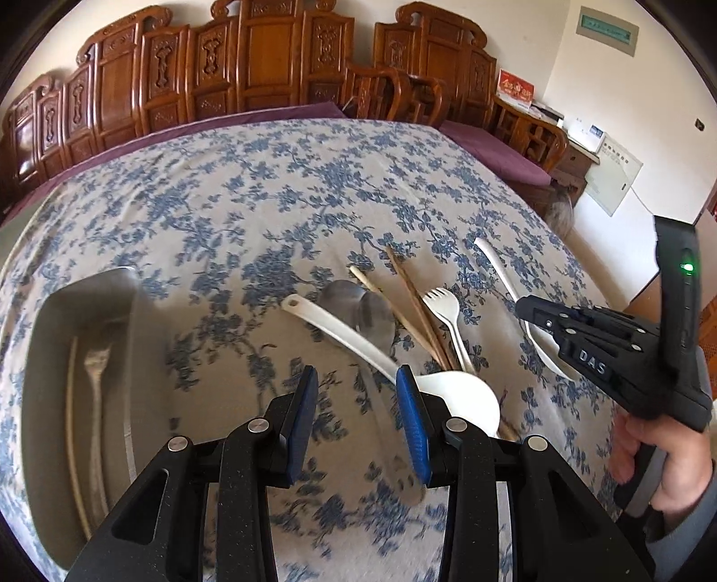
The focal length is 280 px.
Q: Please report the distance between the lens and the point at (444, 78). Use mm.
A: 958 millimeters
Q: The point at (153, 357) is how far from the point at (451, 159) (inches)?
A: 21.3 inches
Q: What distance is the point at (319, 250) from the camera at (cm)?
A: 24.8 centimeters
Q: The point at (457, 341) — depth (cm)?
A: 19.2 centimeters
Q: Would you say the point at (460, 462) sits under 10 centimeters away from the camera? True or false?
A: true
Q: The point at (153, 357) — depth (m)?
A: 0.139 meters
